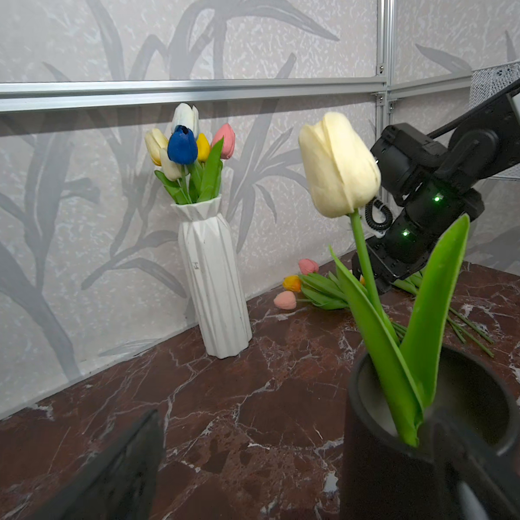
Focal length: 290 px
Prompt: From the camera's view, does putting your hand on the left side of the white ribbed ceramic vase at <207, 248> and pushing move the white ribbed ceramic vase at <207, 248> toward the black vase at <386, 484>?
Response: Yes

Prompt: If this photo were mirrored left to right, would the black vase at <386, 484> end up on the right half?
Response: No

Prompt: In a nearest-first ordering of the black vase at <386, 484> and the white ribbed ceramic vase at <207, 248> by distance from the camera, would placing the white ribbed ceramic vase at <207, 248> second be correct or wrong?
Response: Correct

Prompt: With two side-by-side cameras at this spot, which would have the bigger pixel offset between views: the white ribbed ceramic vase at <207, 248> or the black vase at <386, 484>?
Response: The black vase

